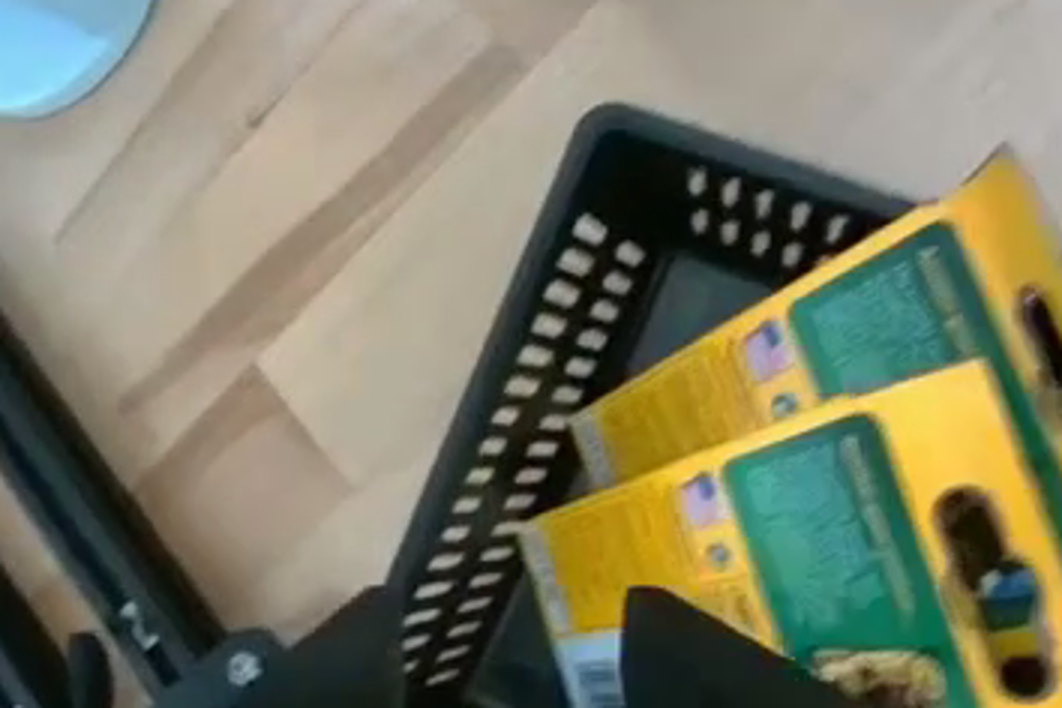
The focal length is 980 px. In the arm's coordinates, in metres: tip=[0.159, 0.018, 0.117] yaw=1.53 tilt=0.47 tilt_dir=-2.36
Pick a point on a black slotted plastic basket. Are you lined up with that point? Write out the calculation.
Black slotted plastic basket: pixel (688, 217)
Where the gripper would land: (635, 539)
Offset right in the picture: about 0.010 m
Offset up in the picture: about 0.065 m
Picture right, in the arm's axes = (cos(yaw), sin(yaw)) = (cos(1.53), sin(1.53)) = (0.041, 0.999)
Picture up, in the arm's axes = (-sin(yaw), cos(yaw)) = (-0.999, 0.041)
Move = offset right * picture right + offset up * picture up = 0.010 * (0.041, 0.999) + 0.065 * (-0.999, 0.041) = (-0.065, 0.013) m
Goal = tip + move = (0.159, 0.018) + (-0.065, 0.013) = (0.094, 0.031) m
Distance to move = sqrt((-0.065)^2 + 0.013^2) = 0.066 m
Lined up (within 0.02 m)? 0.066 >= 0.02, so no
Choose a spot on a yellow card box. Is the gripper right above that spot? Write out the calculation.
Yellow card box: pixel (847, 529)
Where the gripper would land: (635, 539)
Offset right in the picture: about 0.039 m
Offset up in the picture: about 0.006 m
Picture right, in the arm's axes = (cos(yaw), sin(yaw)) = (cos(1.53), sin(1.53)) = (0.041, 0.999)
Picture up, in the arm's axes = (-sin(yaw), cos(yaw)) = (-0.999, 0.041)
Move = offset right * picture right + offset up * picture up = 0.039 * (0.041, 0.999) + 0.006 * (-0.999, 0.041) = (-0.004, 0.039) m
Goal = tip + move = (0.159, 0.018) + (-0.004, 0.039) = (0.155, 0.057) m
Distance to move = sqrt((-0.004)^2 + 0.039^2) = 0.039 m
Lined up (within 0.02 m)? 0.039 >= 0.02, so no
